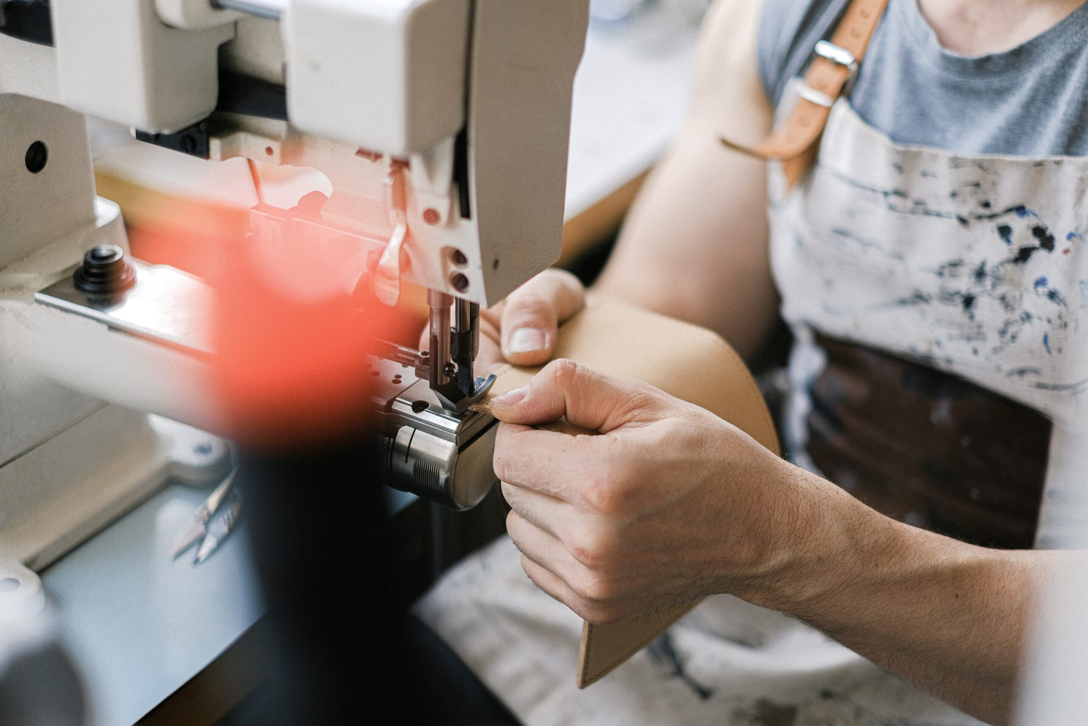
**In this picture, how far from the camera is the beige leather piece?**
60.8 centimeters.

**How wide does the hand have to open to take the metal strap buckle?**
3.2 centimeters.

**Compute the depth of the blurred scissors in camera coordinates.**
60.4 centimeters.

**i wonder if the beige leather piece is wider than 7.4 centimeters**
Yes.

**What's the distance from my viewpoint to the metal strap buckle?**
72.6 centimeters.

